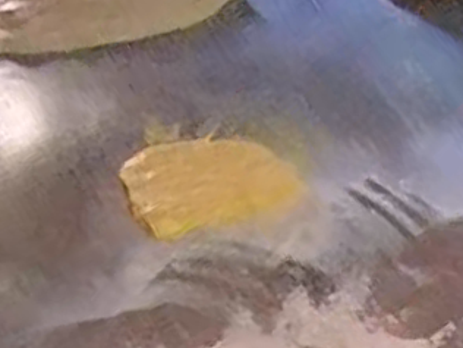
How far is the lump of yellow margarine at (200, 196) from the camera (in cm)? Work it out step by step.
Endpoints: (128, 208), (296, 168)
Actual size ~ 14.3 cm
Size in the image = sqrt((296 - 128)**2 + (208 - 168)**2) = 173 px
Focal length ~ 920 px
Distance = focal length * actual size / size in the image = 920 * 14.3 / 173 = 76.0 cm
